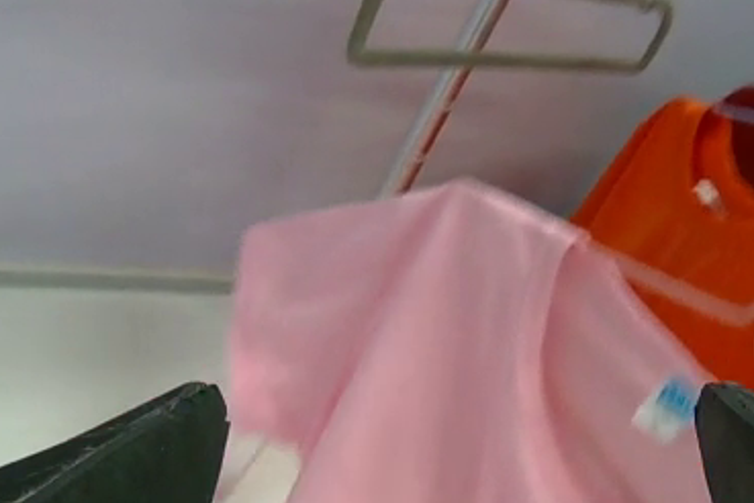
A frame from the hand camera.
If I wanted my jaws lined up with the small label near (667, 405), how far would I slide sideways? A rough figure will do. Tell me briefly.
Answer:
Around 95 millimeters to the right.
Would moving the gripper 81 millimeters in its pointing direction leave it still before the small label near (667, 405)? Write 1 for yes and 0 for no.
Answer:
1
